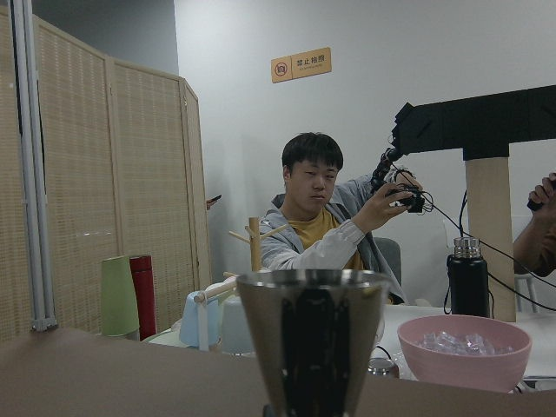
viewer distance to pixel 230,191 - 2.76m
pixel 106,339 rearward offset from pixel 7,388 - 0.18m
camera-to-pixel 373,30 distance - 2.32m
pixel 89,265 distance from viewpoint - 1.44m
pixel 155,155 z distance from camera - 1.78m
